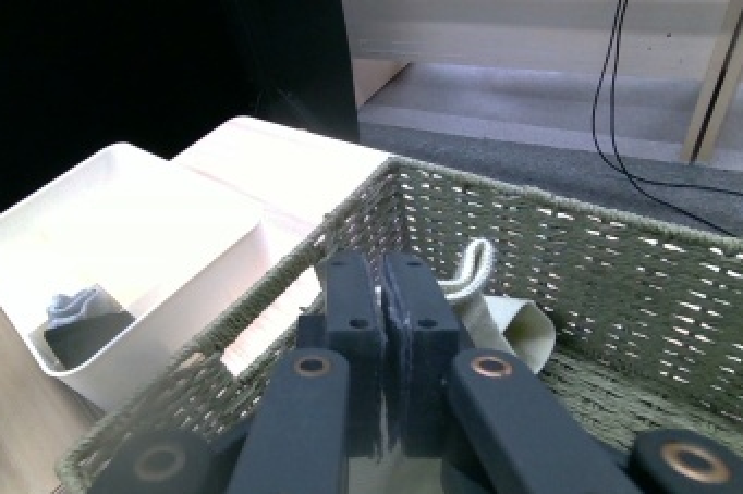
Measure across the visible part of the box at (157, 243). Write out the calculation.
Actual size ≈ 20.1 cm
Opposite edges: (21, 334), (233, 193)
Size in pixels = sqrt((233 - 21)^2 + (334 - 193)^2) = 255 px
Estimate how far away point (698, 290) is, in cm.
22.9
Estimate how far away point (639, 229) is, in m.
0.231
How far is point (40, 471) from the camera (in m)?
0.351
